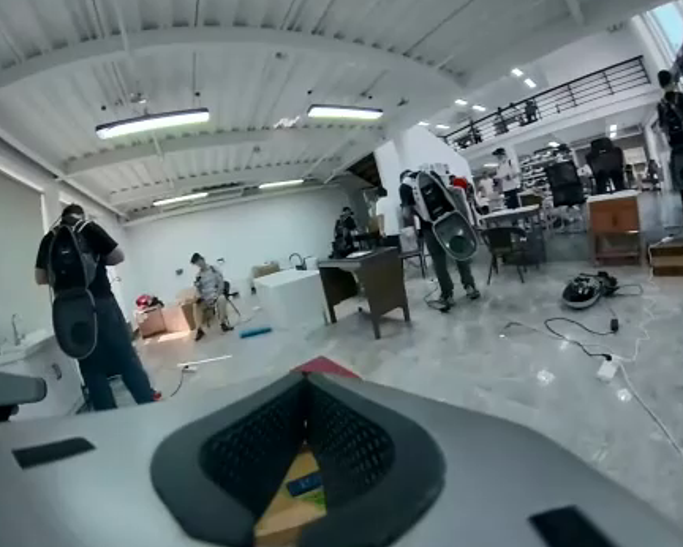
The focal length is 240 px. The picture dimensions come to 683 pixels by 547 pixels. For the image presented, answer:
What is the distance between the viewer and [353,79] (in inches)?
101.07

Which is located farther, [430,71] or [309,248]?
[309,248]

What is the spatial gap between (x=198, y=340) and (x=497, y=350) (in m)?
3.52

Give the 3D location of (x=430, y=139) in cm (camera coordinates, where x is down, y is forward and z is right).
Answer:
(-313.6, 512.7, 219.7)

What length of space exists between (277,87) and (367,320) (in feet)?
9.76

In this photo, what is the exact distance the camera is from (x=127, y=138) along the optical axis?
2.13 meters

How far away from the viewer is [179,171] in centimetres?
373.1

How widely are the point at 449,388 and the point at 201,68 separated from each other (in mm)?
3320

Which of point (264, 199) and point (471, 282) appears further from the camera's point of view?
point (264, 199)

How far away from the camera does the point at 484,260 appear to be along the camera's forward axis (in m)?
3.79

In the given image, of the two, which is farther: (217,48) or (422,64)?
(422,64)

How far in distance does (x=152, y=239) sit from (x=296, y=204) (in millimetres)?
3404

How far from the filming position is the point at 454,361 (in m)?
1.57

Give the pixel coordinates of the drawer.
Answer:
[280, 497]

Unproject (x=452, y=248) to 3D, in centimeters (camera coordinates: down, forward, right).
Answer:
(-21.6, 213.1, 103.1)

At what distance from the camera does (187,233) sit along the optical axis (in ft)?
14.87

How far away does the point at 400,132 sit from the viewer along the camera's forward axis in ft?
13.54

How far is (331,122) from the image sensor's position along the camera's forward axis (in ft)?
12.20
